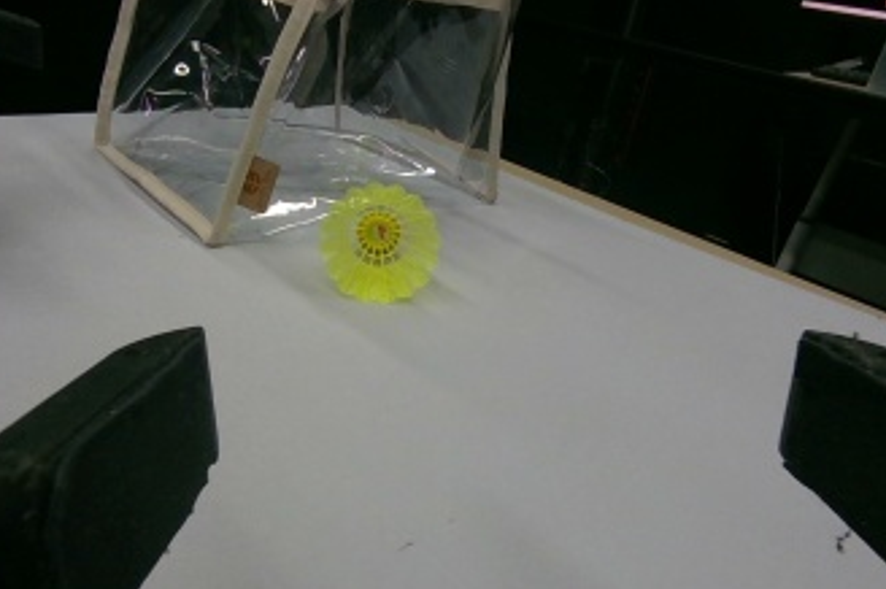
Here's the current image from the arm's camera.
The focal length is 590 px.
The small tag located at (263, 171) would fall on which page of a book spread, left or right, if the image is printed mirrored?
right
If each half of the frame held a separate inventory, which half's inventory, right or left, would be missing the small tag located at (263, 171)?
right
